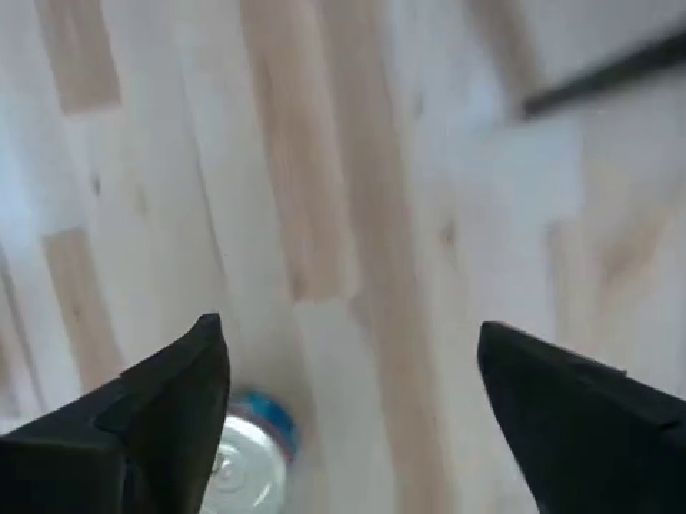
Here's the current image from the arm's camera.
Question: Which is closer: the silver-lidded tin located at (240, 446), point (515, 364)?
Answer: Point (515, 364).

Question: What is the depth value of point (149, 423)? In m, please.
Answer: Around 0.065m.

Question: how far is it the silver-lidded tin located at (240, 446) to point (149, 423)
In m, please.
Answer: Around 0.234m.

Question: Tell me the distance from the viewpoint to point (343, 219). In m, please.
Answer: Around 0.286m.

